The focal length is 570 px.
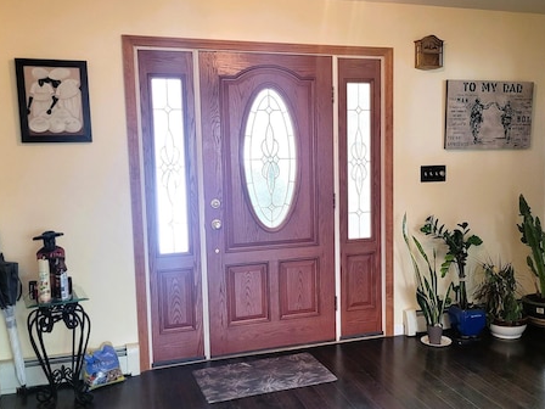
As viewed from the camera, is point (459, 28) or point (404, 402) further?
point (459, 28)

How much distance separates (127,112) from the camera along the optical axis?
3.59 meters

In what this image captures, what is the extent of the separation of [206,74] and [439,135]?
5.88 feet

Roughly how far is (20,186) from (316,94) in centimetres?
198

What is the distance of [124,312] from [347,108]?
2.04 m

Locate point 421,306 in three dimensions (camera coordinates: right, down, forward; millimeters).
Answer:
(1090, 743, 4093)

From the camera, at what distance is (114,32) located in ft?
11.7

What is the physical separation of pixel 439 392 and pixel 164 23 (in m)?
2.78

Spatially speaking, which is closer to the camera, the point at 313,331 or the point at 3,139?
the point at 3,139

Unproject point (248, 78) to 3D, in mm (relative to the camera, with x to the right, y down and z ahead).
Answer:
(-154, -837, 3849)

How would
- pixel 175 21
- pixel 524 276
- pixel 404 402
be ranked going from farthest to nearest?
pixel 524 276, pixel 175 21, pixel 404 402

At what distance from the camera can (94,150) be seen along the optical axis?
140 inches

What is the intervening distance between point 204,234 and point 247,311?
616 mm

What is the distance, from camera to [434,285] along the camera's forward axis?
4.22 metres

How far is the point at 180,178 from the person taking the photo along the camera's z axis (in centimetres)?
377

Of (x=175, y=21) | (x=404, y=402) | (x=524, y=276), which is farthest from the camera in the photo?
(x=524, y=276)

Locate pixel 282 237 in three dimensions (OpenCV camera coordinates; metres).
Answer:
(0.07, 0.24, 3.99)

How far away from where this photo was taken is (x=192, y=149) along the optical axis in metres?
3.76

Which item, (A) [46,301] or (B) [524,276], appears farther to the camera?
(B) [524,276]

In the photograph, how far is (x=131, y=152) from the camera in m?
3.62

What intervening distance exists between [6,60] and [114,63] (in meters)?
0.59

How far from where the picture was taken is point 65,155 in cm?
351

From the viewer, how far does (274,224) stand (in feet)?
13.0
